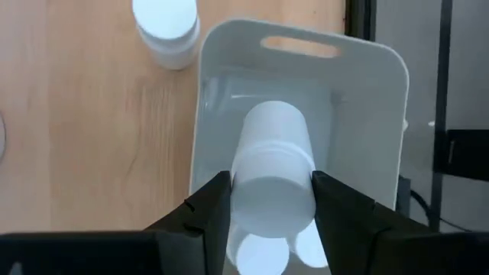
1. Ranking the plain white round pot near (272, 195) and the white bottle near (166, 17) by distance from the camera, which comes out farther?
white bottle
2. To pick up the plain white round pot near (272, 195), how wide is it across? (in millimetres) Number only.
35
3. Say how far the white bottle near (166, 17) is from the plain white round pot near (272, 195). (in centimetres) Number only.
11.7
